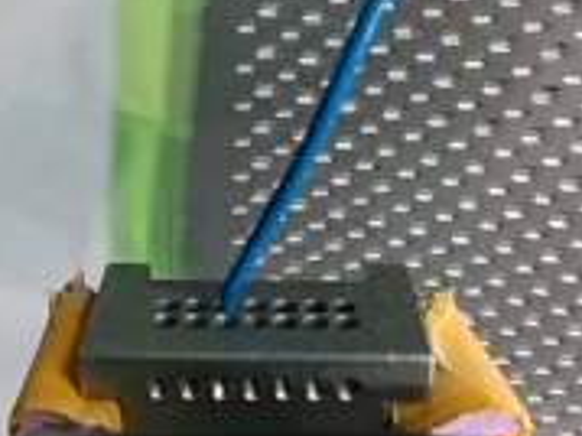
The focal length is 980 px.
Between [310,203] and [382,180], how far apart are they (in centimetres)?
3.8

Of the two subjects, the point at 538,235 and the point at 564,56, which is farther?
the point at 538,235

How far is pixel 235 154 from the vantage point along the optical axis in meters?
0.474

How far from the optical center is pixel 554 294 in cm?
47.1

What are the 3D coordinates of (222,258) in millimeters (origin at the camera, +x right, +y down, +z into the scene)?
(-36, 21, 516)

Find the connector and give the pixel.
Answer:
(255, 323)

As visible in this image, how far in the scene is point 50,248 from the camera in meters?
0.554

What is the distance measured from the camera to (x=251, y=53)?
0.439m

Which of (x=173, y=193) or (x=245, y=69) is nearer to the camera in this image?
(x=245, y=69)

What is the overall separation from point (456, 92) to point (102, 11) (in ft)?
0.546

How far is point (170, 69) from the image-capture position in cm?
45.7

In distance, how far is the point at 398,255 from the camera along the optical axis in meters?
0.483

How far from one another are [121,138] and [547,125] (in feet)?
0.673

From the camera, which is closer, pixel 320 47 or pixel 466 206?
pixel 320 47

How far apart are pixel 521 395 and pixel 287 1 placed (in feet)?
0.783

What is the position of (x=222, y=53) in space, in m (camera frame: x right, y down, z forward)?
(-0.031, -0.075, 0.444)

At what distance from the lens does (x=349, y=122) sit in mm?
447

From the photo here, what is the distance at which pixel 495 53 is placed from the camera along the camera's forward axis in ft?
1.339
